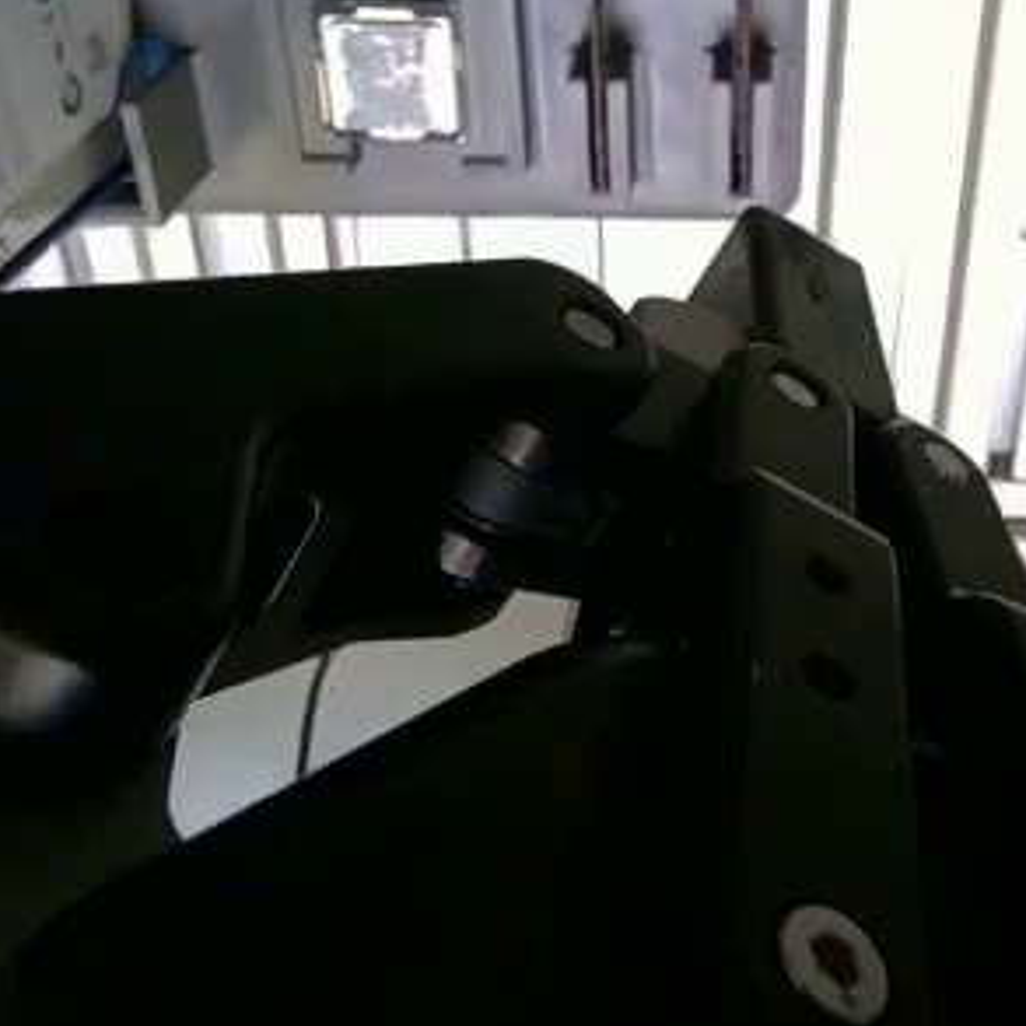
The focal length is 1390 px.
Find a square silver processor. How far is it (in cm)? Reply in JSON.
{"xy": [390, 78], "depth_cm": 35.0}
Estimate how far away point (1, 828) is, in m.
0.068
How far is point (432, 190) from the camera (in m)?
0.377
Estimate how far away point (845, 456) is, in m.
0.117
